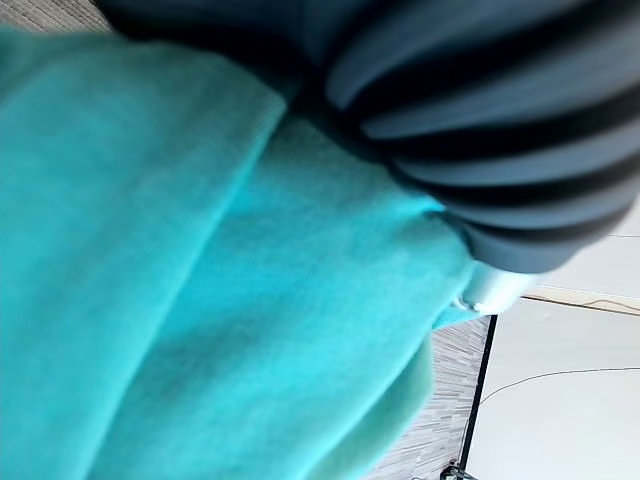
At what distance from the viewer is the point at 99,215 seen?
63 millimetres

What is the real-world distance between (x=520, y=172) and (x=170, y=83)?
0.253 feet

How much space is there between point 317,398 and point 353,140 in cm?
7.3

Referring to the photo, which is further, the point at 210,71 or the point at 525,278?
the point at 525,278

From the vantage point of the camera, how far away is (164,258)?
0.217 feet

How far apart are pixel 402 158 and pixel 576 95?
0.111ft

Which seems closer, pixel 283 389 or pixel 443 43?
pixel 443 43

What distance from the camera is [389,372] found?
9.4 cm

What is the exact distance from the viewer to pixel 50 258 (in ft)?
0.201

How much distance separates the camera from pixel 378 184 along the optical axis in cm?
8.1

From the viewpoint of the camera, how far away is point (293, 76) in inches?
2.89

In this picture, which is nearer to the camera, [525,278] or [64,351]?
[64,351]

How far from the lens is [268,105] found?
0.071 m

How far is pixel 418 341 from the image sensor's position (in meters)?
0.099

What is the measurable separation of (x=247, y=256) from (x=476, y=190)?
6.0 cm

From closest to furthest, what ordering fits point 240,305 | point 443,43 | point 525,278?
point 443,43 → point 240,305 → point 525,278

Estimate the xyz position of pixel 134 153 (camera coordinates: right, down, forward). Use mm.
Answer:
(-41, -20, 64)

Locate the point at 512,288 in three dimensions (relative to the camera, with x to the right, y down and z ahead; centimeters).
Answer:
(6.7, 1.4, 11.0)

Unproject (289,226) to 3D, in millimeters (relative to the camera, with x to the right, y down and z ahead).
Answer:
(-10, -6, 78)

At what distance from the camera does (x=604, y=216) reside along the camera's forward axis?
0.074 metres

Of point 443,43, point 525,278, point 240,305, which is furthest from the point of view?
point 525,278

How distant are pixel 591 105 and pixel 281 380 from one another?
8.9cm
